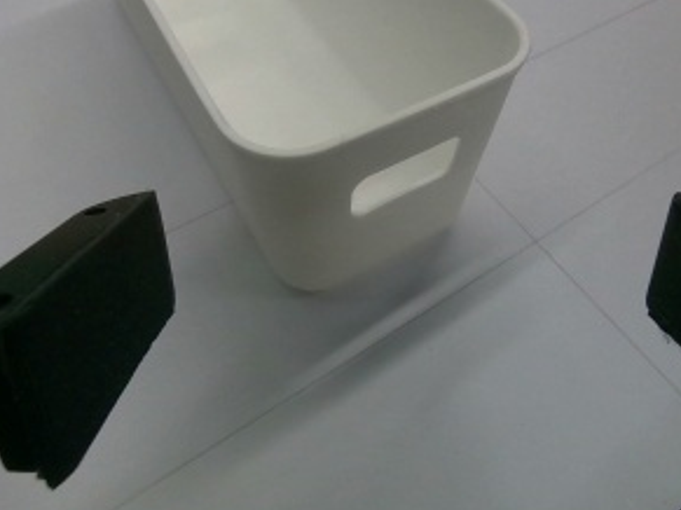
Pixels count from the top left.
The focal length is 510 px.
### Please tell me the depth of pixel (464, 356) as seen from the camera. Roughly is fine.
approximately 0.19 m

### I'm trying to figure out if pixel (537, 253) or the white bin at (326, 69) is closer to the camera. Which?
pixel (537, 253)

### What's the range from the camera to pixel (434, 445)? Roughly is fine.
approximately 0.18 m

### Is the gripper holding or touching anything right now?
No, its fingers are apart with nothing held between them.

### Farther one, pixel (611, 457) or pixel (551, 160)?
pixel (551, 160)

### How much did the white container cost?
Can't tell from the photo

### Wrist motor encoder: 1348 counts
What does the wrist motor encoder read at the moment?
1348 counts

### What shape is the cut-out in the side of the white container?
An elongated slot with rounded ends

